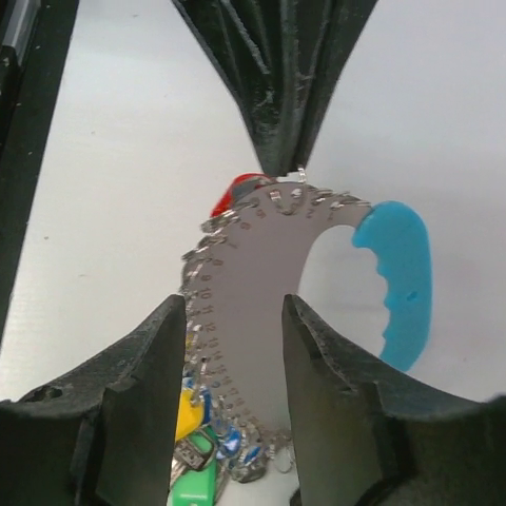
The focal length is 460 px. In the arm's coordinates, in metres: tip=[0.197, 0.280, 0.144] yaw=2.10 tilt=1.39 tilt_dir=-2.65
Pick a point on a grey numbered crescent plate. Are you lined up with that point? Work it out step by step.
Grey numbered crescent plate: at (252, 285)
Going straight down, the gripper lands at: (211, 355)
Gap right in the picture ≈ 0.014 m
Gap up in the picture ≈ 0.023 m
Picture right, in the arm's axes = (cos(yaw), sin(yaw)) = (cos(2.10), sin(2.10)) = (-0.505, 0.863)
Picture up, in the arm's axes = (-sin(yaw), cos(yaw)) = (-0.863, -0.505)
Move = gap right × picture right + gap up × picture up = 0.014 × (-0.505, 0.863) + 0.023 × (-0.863, -0.505) = (-0.027, 0.000) m
Goal = tip + move = (0.197, 0.280) + (-0.027, 0.000) = (0.170, 0.280) m
Distance to move = √((-0.027)² + 0.000²) = 0.027 m
Lined up (within 0.02 m)? 0.027 ≥ 0.02, so no
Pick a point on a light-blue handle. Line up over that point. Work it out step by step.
Light-blue handle: at (400, 274)
Going straight down, the gripper lands at: (211, 355)
Gap right in the picture ≈ 0.085 m
Gap up in the picture ≈ 0.035 m
Picture right, in the arm's axes = (cos(yaw), sin(yaw)) = (cos(2.10), sin(2.10)) = (-0.505, 0.863)
Picture up, in the arm's axes = (-sin(yaw), cos(yaw)) = (-0.863, -0.505)
Move = gap right × picture right + gap up × picture up = 0.085 × (-0.505, 0.863) + 0.035 × (-0.863, -0.505) = (-0.073, 0.056) m
Goal = tip + move = (0.197, 0.280) + (-0.073, 0.056) = (0.124, 0.336) m
Distance to move = √((-0.073)² + 0.056²) = 0.092 m
Lined up already (within 0.02 m)? 0.092 ≥ 0.02, so no
